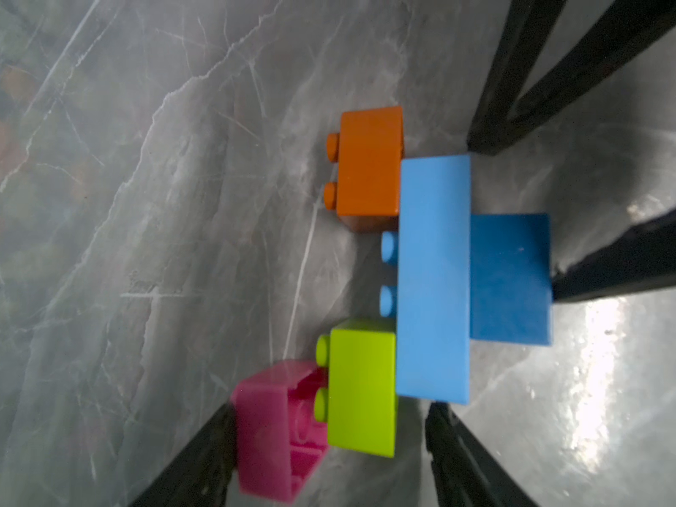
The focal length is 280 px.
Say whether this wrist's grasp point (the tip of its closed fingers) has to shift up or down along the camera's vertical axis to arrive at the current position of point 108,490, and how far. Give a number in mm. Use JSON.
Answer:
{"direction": "down", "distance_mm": 59}

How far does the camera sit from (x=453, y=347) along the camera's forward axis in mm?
72

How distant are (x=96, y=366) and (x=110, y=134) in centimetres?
12.0

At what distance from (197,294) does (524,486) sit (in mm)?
147

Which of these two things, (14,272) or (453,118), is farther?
(14,272)

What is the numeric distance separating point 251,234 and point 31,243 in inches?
5.95

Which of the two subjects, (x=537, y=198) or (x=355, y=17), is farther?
(x=355, y=17)

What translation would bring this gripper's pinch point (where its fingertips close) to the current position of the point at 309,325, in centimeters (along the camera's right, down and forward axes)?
(-1.3, -2.3, 2.4)

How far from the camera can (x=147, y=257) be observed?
0.146 m

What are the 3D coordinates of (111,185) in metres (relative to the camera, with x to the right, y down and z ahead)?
(-0.126, -0.036, 0.158)

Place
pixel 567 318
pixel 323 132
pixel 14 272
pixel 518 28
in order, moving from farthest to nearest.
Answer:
1. pixel 14 272
2. pixel 323 132
3. pixel 567 318
4. pixel 518 28

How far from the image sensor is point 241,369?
12.6 centimetres

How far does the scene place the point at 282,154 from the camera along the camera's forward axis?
0.131 meters

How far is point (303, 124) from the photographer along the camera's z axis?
129 mm

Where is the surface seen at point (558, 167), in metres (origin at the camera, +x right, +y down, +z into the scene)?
(0.078, -0.028, 0.100)

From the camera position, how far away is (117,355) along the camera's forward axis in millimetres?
146

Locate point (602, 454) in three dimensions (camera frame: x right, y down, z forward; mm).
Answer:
(84, 60, 89)

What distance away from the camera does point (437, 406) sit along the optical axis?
89mm

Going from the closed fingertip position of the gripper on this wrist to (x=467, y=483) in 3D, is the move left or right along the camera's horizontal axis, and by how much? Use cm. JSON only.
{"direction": "right", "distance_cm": 3.1}

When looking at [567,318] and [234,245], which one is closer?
[567,318]

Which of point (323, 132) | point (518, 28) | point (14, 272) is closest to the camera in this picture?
point (518, 28)

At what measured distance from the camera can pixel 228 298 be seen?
131 mm

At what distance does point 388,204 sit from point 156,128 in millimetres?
142

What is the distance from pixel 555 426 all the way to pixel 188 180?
179mm

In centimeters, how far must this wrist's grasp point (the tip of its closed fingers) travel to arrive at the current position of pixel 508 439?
5.9

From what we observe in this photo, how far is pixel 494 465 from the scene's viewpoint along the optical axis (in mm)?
66
